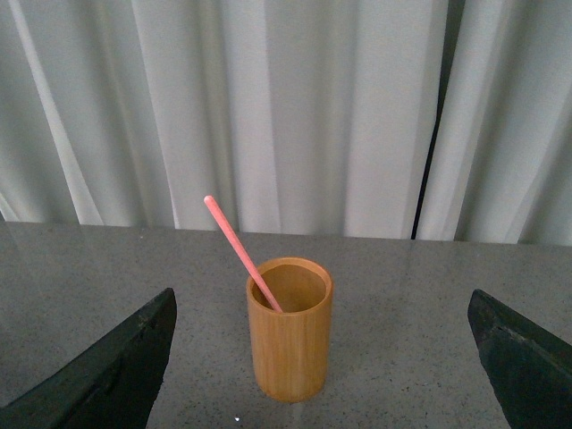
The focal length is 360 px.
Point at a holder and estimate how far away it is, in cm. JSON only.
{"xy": [288, 332], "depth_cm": 30.4}
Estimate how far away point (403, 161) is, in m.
0.546
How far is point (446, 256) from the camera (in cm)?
57.8
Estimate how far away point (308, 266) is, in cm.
35.2
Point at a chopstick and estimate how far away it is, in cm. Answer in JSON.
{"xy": [239, 251], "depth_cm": 32.0}
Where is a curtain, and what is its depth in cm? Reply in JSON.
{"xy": [295, 107], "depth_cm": 52.1}
